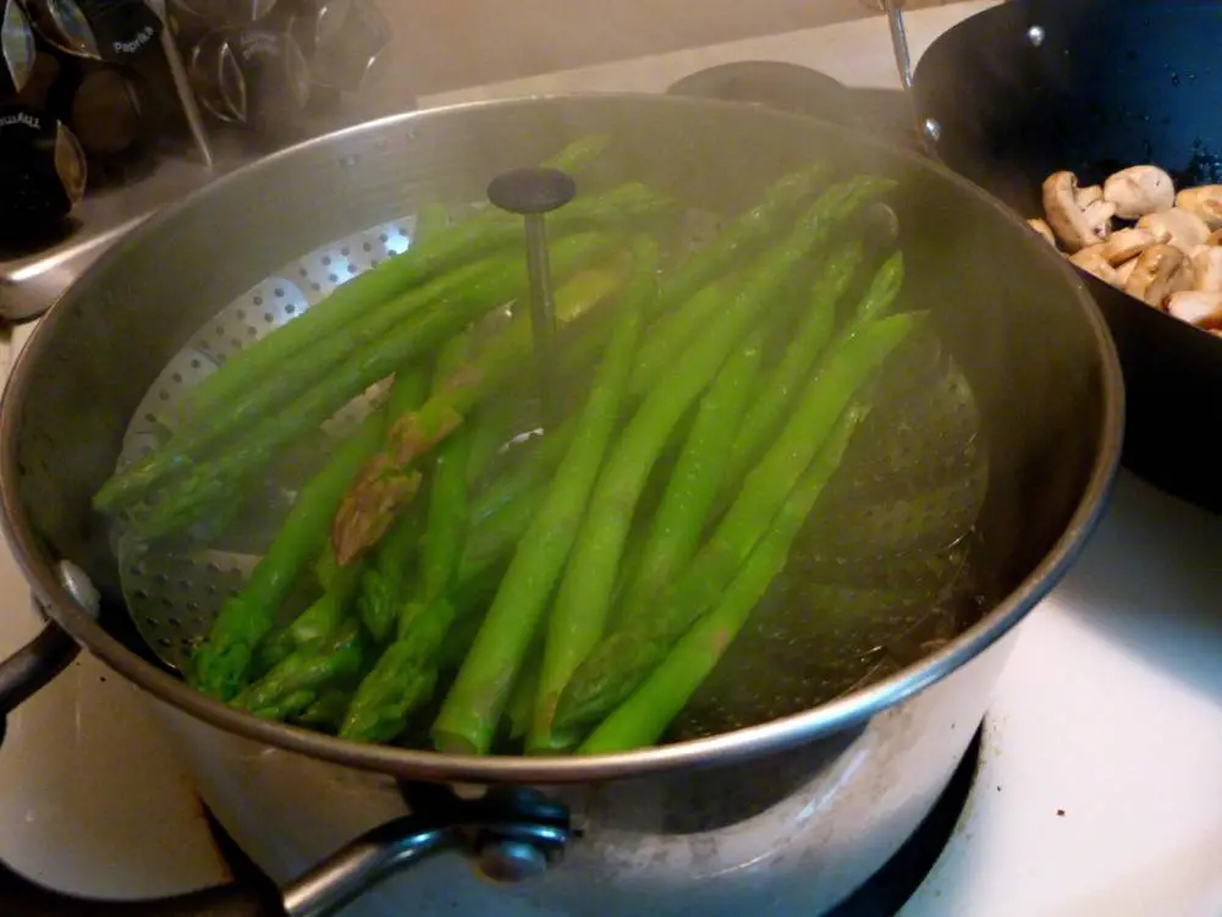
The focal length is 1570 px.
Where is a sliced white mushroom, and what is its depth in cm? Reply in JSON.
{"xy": [1074, 215], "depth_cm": 51.9}
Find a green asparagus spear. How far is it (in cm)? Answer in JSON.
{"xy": [644, 449], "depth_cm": 40.8}
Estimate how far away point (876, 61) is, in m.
0.667
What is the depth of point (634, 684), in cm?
35.6
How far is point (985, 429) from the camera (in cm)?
45.2
